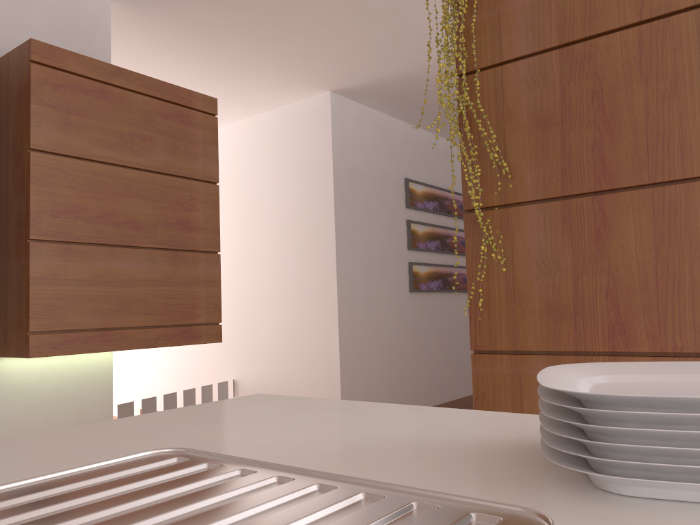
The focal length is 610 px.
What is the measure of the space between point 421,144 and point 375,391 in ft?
7.20

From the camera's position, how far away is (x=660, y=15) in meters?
1.45

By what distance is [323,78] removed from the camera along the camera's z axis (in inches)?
161

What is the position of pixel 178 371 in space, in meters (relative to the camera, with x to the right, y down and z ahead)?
(-1.49, 0.95, 5.27)

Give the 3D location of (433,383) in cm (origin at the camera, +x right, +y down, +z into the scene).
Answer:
(71, 103, 515)

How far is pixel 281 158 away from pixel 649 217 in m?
3.46

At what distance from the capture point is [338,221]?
429cm

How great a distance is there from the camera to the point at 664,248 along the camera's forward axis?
1422 millimetres

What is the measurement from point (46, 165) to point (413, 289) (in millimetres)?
3222

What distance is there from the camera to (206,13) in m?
3.15

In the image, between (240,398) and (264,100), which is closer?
(240,398)

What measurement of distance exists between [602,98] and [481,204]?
401mm

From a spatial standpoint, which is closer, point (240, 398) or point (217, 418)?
point (217, 418)

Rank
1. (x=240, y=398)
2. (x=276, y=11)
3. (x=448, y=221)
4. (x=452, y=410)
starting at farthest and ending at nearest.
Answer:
1. (x=448, y=221)
2. (x=276, y=11)
3. (x=240, y=398)
4. (x=452, y=410)

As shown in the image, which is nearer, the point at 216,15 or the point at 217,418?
the point at 217,418

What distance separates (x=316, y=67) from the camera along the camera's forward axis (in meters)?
3.90

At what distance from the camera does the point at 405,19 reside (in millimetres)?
3302

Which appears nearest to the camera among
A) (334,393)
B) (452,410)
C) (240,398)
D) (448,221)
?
(452,410)

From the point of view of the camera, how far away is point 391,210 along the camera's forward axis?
15.9 ft

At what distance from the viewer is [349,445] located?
589mm

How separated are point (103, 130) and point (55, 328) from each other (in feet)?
2.72

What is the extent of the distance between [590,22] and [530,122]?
28cm

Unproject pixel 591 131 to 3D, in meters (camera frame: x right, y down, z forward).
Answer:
(0.61, -0.33, 1.53)
